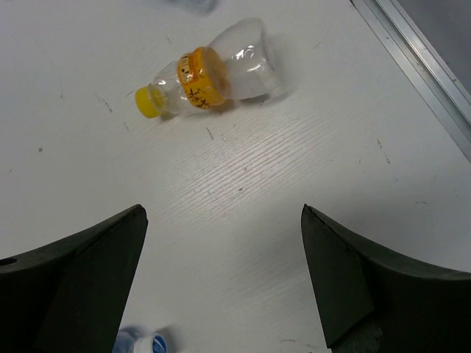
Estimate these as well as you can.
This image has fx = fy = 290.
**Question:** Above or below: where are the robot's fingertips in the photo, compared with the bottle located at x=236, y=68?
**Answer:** below

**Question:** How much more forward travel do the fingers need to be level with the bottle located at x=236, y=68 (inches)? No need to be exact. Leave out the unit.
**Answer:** 7

